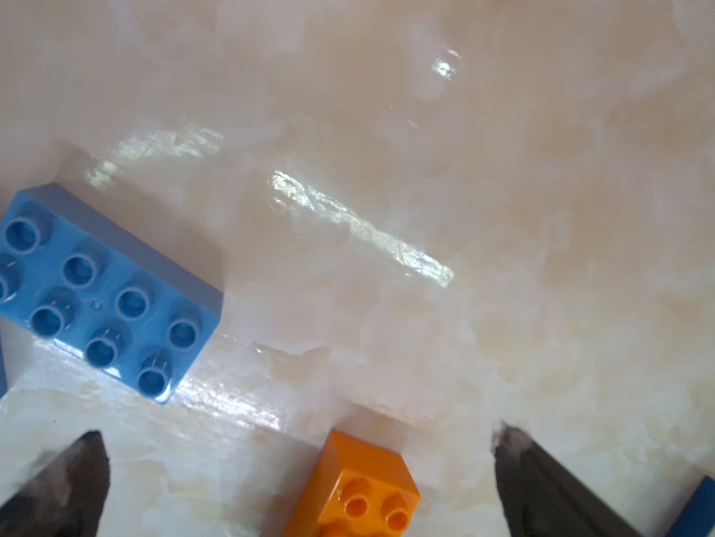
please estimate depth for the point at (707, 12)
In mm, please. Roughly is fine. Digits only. 164
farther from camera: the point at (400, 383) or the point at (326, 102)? point at (400, 383)
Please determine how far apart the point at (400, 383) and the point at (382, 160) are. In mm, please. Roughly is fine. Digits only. 80
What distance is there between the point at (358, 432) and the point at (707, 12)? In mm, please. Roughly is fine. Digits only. 195
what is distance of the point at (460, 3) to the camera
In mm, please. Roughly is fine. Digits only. 135
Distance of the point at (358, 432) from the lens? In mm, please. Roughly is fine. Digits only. 164
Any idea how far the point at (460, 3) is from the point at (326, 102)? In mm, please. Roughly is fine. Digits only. 54
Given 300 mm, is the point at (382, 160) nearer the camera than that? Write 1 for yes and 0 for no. 1
